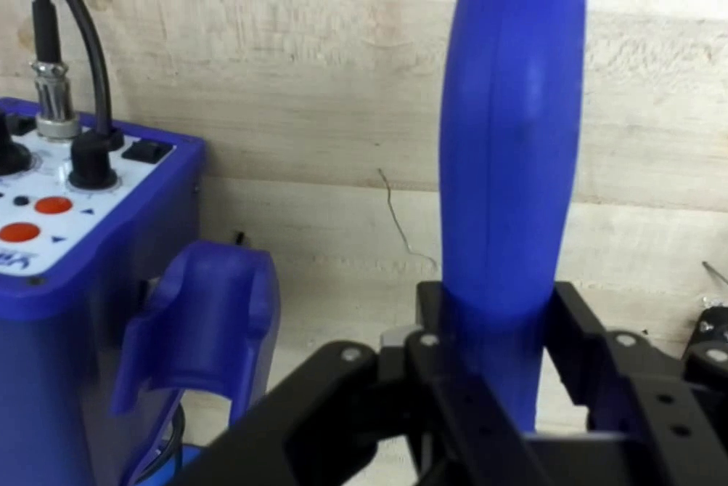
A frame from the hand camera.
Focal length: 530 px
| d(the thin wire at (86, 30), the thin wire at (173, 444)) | 26.7 centimeters. |
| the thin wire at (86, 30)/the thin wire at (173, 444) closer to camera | The thin wire at (86, 30). |
